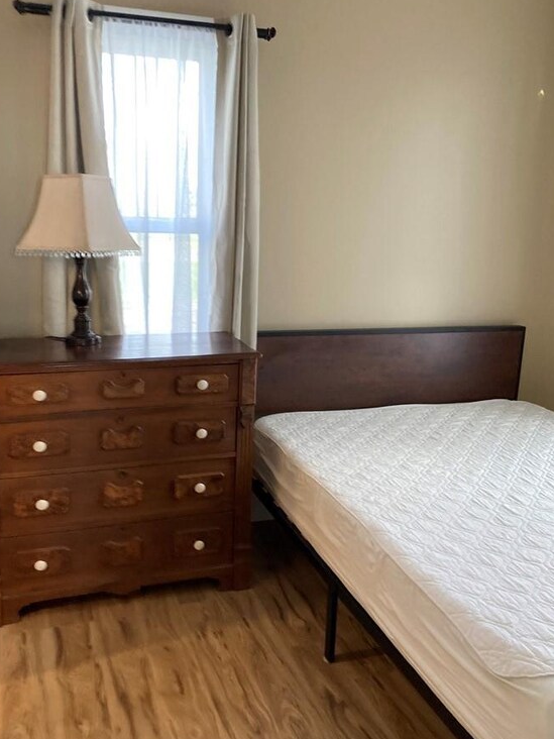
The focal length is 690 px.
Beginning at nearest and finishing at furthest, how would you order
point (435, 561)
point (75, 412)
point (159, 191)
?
point (435, 561), point (75, 412), point (159, 191)

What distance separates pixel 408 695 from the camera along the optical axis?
83.1 inches

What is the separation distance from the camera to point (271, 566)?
2.80 m

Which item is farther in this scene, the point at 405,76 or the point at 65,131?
the point at 405,76

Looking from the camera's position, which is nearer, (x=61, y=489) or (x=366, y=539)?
(x=366, y=539)

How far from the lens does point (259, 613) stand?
97.8 inches

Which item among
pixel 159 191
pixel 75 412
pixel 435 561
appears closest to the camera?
pixel 435 561

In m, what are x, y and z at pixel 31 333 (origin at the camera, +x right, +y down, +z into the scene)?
(-0.96, -0.14, 2.68)

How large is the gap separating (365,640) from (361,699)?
0.97ft

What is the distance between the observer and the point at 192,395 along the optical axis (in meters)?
2.40

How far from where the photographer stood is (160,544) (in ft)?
8.15

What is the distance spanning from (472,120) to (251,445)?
1.82 meters

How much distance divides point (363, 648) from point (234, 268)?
1.48m

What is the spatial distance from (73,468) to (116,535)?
0.97ft

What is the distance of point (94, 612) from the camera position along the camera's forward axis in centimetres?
243

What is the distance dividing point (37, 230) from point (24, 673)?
4.66 feet

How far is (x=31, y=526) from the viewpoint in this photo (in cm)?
230

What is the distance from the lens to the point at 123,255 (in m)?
2.59

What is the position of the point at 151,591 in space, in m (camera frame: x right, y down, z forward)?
(-0.47, 0.83, 2.57)

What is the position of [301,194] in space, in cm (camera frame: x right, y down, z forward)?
(10, -75, 293)

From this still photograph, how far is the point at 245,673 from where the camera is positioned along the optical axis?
2.16m

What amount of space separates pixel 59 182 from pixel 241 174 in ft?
2.38

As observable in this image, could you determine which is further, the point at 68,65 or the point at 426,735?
the point at 68,65
